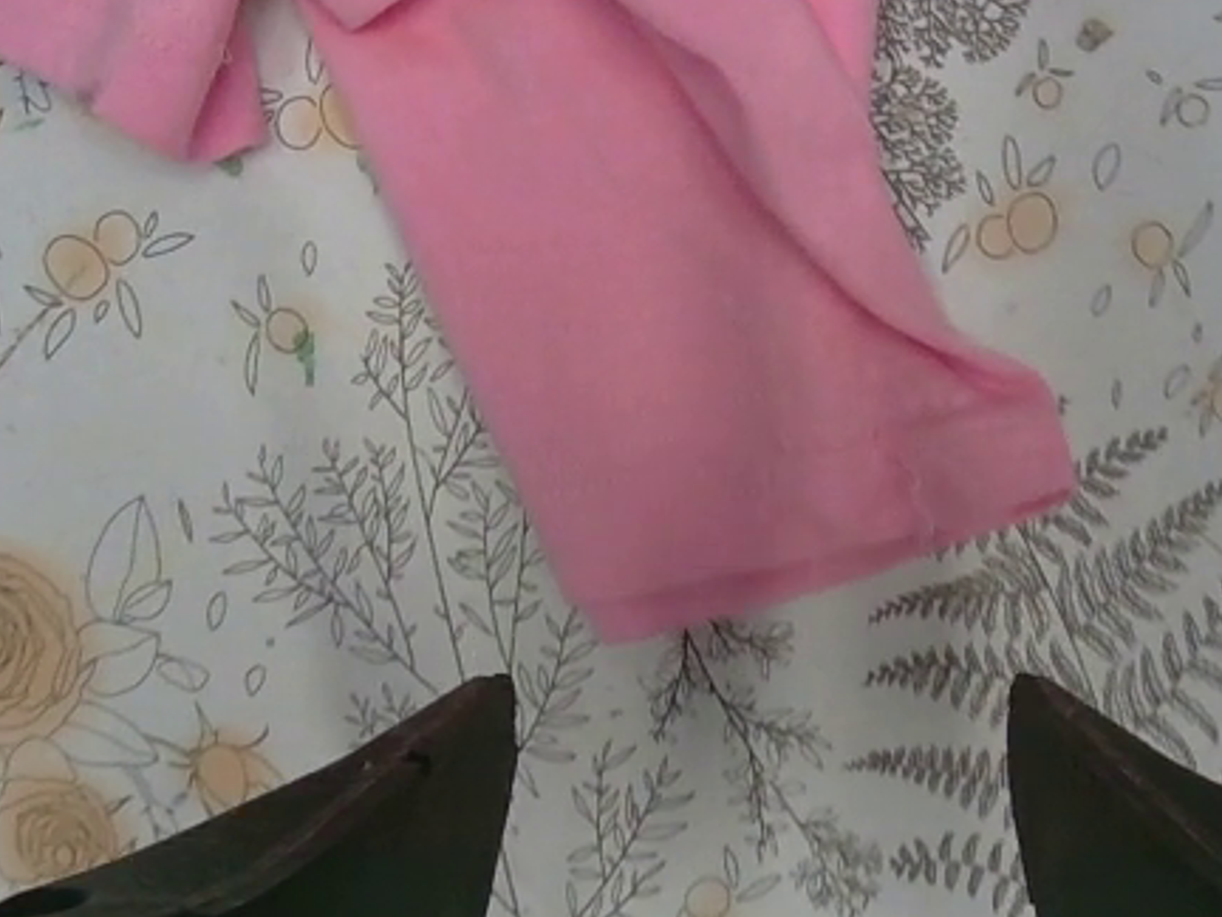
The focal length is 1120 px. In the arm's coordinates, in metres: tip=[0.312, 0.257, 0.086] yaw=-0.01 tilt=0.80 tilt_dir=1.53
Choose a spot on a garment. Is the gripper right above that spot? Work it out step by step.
Garment: pixel (601, 66)
Where the gripper would land: (749, 630)
Error right in the picture ≈ -0.028 m
Error up in the picture ≈ 0.108 m
Picture right, in the arm's axes = (cos(yaw), sin(yaw)) = (cos(-0.01), sin(-0.01)) = (1.000, -0.010)
Picture up, in the arm's axes = (-sin(yaw), cos(yaw)) = (0.010, 1.000)
Move = error right × picture right + error up × picture up = -0.028 × (1.000, -0.010) + 0.108 × (0.010, 1.000) = (-0.027, 0.108) m
New position = tip + move = (0.312, 0.257) + (-0.027, 0.108) = (0.285, 0.365) m
Distance to move = √((-0.027)² + 0.108²) = 0.111 m
Lined up (within 0.02 m)? 0.111 ≥ 0.02, so no
